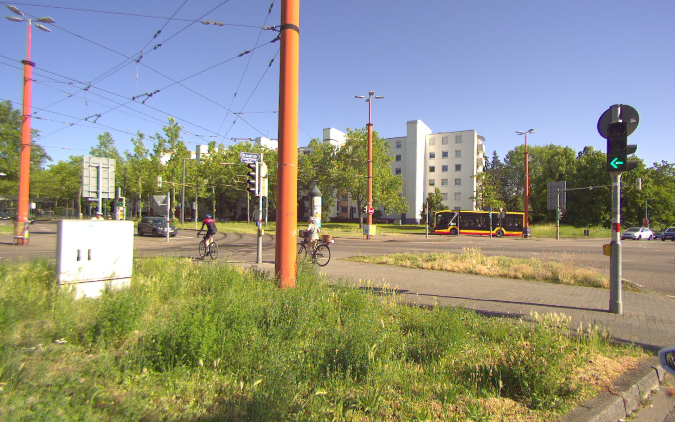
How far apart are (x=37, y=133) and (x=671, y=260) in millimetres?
82974

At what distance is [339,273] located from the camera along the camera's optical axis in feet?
31.1

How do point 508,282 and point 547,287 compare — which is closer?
point 547,287

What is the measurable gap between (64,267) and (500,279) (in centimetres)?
939

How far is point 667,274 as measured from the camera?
10.0 meters

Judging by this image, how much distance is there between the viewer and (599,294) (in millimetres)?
7212

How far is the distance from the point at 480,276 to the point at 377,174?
44.1m

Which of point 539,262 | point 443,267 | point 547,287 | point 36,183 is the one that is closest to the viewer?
point 547,287

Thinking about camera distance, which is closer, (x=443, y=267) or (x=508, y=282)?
(x=508, y=282)

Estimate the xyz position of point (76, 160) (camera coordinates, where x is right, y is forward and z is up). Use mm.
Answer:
(-47243, 61961, 9161)

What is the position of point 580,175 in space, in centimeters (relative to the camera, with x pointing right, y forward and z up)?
(4066, 5840, 618)

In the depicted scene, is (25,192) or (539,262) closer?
(539,262)

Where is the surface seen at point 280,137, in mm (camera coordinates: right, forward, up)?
(-1231, 7133, 1504)

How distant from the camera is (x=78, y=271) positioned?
245 inches

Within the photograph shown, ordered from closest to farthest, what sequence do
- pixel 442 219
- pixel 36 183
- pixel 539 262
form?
pixel 539 262
pixel 442 219
pixel 36 183

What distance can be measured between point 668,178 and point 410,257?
84865 mm

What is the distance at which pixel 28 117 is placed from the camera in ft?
65.7

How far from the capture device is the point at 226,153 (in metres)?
65.8

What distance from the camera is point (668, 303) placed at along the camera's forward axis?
6.53m

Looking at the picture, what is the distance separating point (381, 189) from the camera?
5732 cm

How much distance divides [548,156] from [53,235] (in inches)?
3489

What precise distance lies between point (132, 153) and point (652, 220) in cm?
9579

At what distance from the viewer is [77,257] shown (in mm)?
6224
